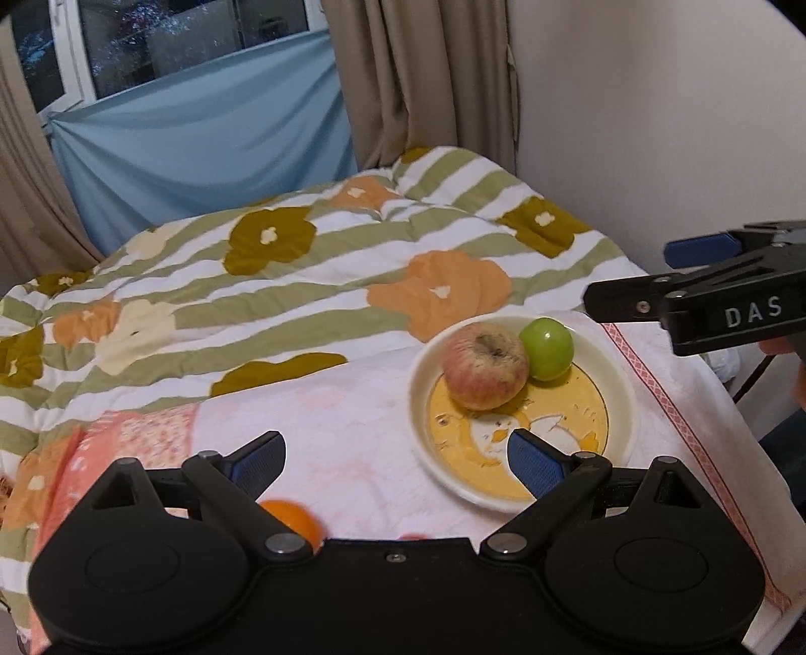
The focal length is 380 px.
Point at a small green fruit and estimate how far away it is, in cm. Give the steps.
Position in the image: (547, 349)
Edges: (540, 317), (556, 379)
Span in pixels = √((556 - 540)² + (379 - 317)²) = 64 px
Actual span ≈ 5.6 cm
Depth = focal length · actual span / span in pixels = 380 · 5.6 / 64 = 33.2 cm
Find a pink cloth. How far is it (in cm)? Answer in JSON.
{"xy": [328, 423], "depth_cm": 32.8}
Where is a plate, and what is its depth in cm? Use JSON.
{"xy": [622, 398], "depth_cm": 27.9}
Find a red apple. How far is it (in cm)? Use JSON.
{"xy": [485, 366], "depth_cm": 27.3}
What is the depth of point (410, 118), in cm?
101.2
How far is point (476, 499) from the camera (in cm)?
23.4
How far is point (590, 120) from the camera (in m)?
0.857
